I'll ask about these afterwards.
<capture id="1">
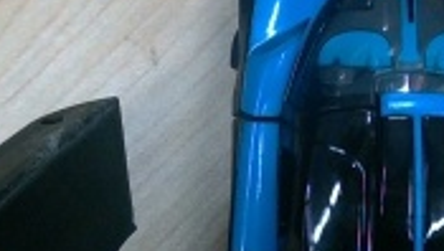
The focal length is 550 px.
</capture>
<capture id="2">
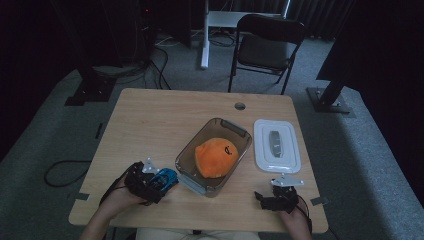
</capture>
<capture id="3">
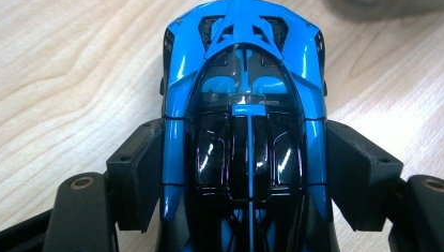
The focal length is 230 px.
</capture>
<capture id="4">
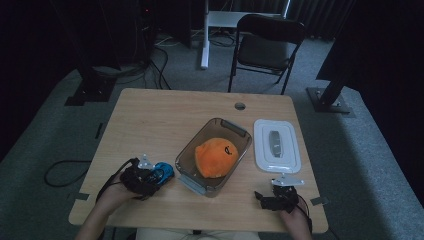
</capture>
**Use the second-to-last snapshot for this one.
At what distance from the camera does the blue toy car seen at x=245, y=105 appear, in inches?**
3.1

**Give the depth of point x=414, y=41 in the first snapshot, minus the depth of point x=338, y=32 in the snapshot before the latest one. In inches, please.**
-1.9

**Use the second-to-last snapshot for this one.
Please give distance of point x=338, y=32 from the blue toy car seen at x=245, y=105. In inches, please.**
4.0

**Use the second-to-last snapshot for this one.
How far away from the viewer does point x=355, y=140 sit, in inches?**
3.0

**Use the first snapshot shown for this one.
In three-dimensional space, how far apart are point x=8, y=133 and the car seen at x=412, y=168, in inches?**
3.8

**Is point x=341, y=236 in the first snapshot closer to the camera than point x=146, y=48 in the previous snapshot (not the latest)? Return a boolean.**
True

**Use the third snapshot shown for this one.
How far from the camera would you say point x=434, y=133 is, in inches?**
5.0

